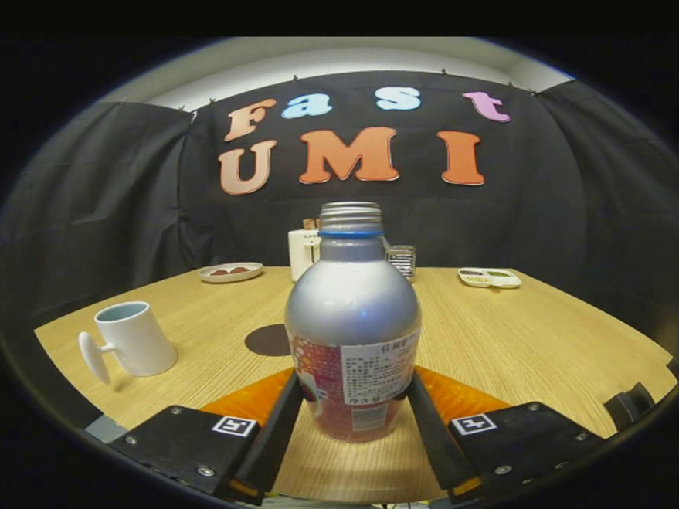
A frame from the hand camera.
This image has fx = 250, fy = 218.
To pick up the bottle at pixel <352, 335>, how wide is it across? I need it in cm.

6.2cm

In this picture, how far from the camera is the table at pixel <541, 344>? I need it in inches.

10.3in

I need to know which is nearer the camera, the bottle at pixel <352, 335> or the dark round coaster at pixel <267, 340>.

the bottle

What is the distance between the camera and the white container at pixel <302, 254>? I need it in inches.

26.3in

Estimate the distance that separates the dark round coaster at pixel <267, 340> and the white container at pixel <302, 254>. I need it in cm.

37.3cm

